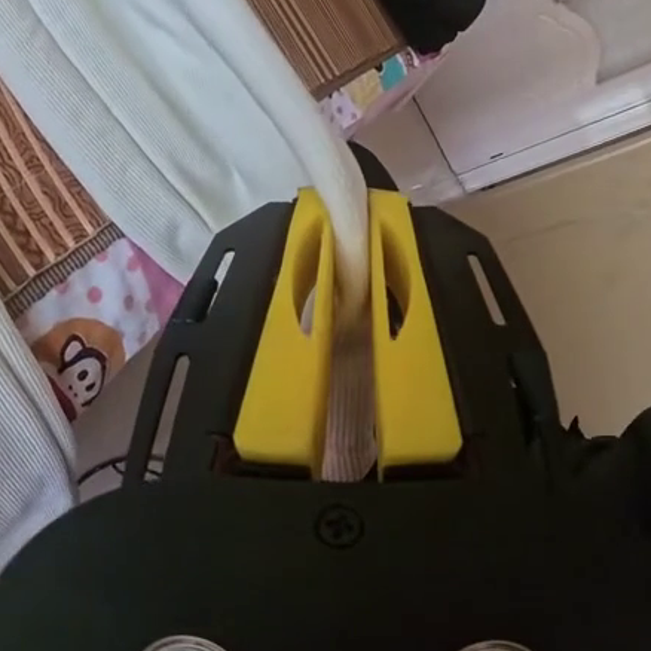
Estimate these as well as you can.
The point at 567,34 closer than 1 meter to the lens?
Nope.
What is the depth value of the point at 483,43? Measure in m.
Roughly 1.96 meters.
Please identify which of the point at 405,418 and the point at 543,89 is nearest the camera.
The point at 405,418.
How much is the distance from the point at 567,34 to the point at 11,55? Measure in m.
Roughly 2.63 meters.
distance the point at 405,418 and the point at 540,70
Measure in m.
Roughly 2.69 meters.
